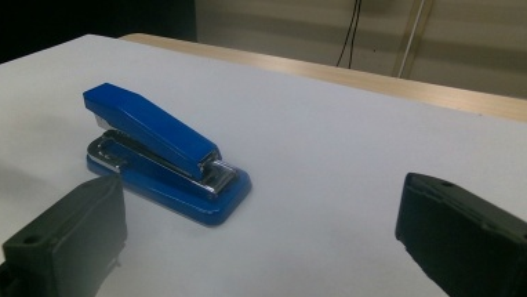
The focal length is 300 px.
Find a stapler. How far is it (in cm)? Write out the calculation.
Position in the image: (149, 148)
Edges: (141, 193), (177, 120)
Span in pixels = √((177 − 141)² + (193 − 120)²) = 81 px
Physical span ≈ 5.7 cm
Distance from the camera = focal length × physical span / span in pixels = 300 × 5.7 / 81 = 21.1 cm
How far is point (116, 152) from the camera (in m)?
0.23
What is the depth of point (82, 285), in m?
0.07
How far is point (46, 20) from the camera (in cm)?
78.6
